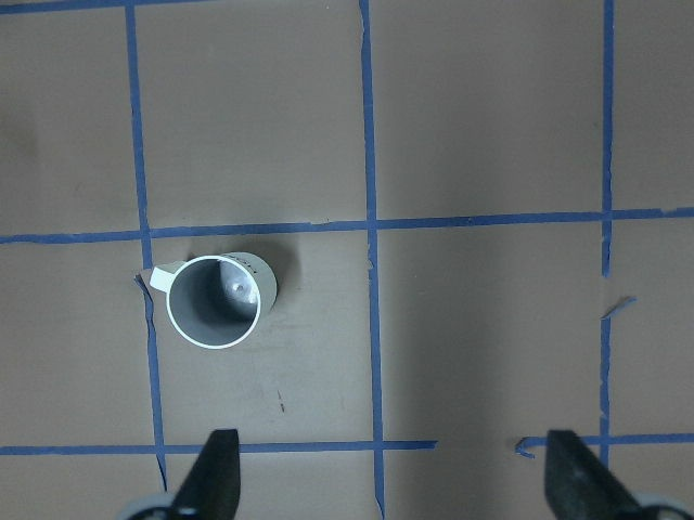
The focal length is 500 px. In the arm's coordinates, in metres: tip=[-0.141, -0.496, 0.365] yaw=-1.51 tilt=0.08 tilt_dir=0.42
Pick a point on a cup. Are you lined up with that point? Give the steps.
Cup: pixel (220, 295)
Going straight down, the gripper lands at: (375, 302)
Gap right in the image ≈ -0.165 m
Gap up in the image ≈ 0.012 m
Image right, in the arm's axes = (cos(yaw), sin(yaw)) = (cos(-1.51), sin(-1.51)) = (0.061, -0.998)
Image up, in the arm's axes = (-sin(yaw), cos(yaw)) = (0.998, 0.061)
Move = gap right · image right + gap up · image up = -0.165 · (0.061, -0.998) + 0.012 · (0.998, 0.061) = (0.002, 0.165) m
Target = tip + move = (-0.141, -0.496) + (0.002, 0.165) = (-0.139, -0.331) m
Distance to move = √(0.002² + 0.165²) = 0.165 m
Lined up (within 0.02 m)? 0.165 ≥ 0.02, so no
